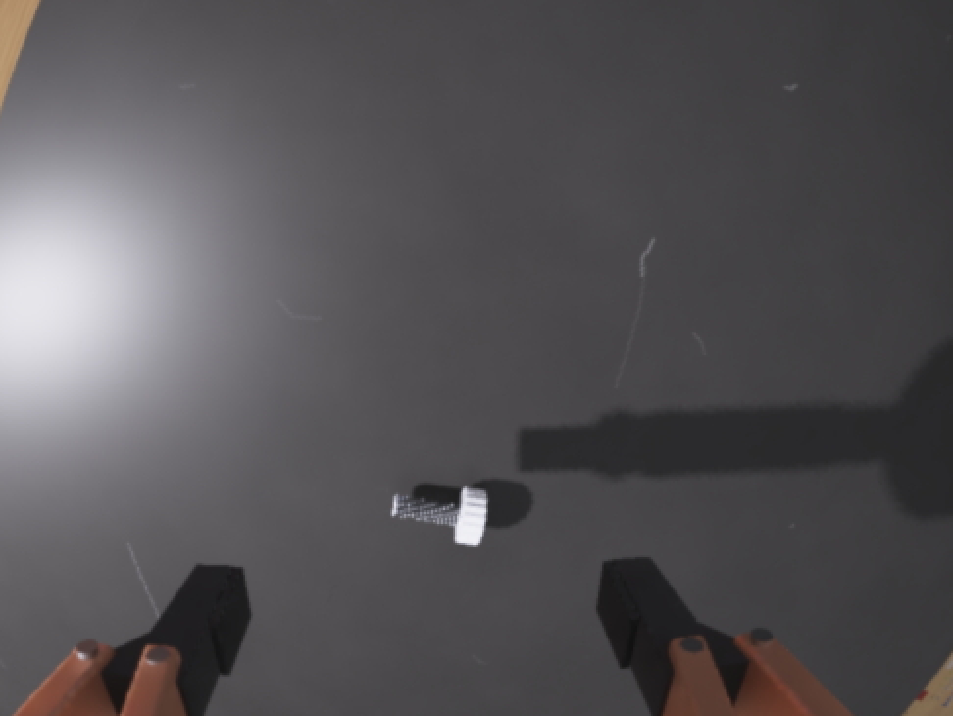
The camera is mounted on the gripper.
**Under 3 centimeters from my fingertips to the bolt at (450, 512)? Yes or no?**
No

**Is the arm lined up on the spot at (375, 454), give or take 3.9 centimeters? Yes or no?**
Yes

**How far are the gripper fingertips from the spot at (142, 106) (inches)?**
The gap is 6.9 inches.

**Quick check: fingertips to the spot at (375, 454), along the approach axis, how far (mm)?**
Something like 82 millimeters.

